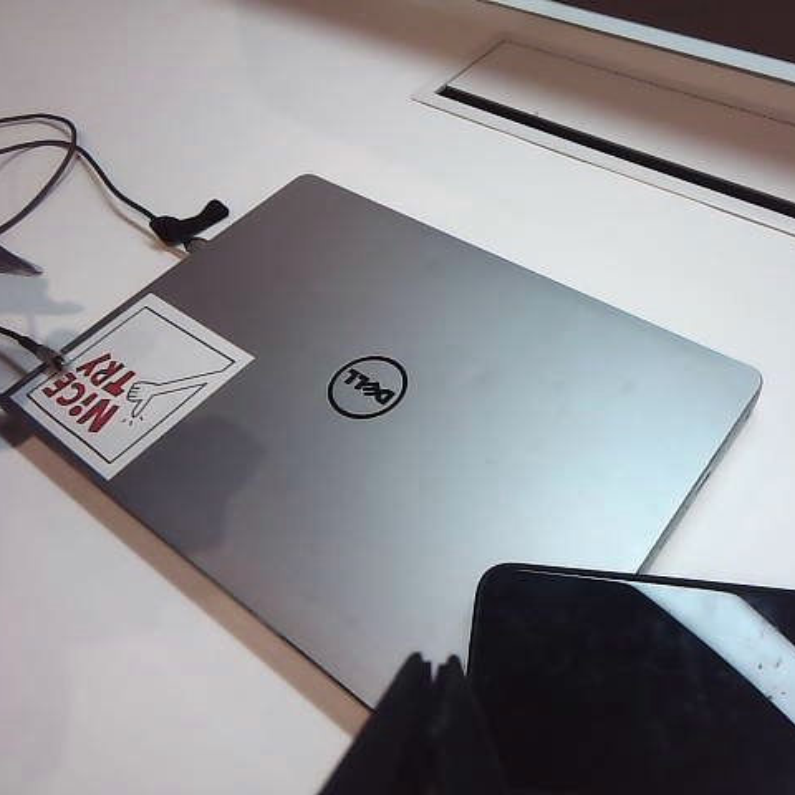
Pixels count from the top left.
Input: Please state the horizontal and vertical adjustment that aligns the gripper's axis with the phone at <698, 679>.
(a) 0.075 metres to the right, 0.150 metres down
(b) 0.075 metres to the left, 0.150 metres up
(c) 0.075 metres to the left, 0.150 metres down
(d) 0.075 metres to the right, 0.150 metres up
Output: (a) 0.075 metres to the right, 0.150 metres down
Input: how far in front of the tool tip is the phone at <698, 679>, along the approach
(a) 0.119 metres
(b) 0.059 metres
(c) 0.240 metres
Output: (a) 0.119 metres
